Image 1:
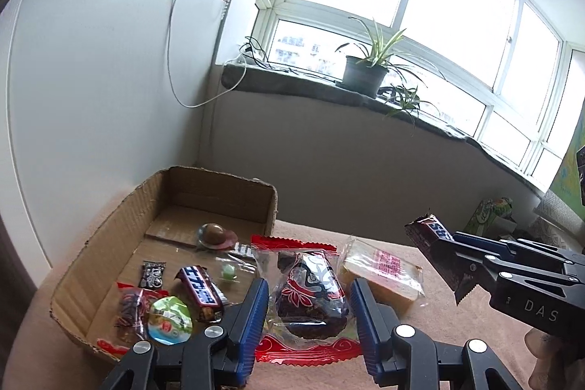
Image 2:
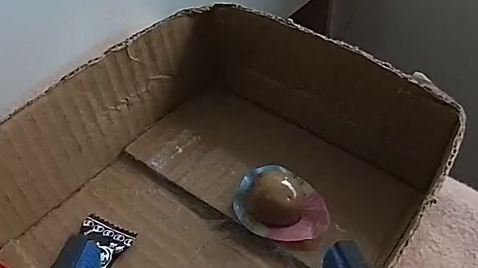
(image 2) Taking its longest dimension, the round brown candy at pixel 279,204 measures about 4.9 cm.
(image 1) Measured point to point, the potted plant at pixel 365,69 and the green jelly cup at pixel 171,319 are 79.4 cm apart.
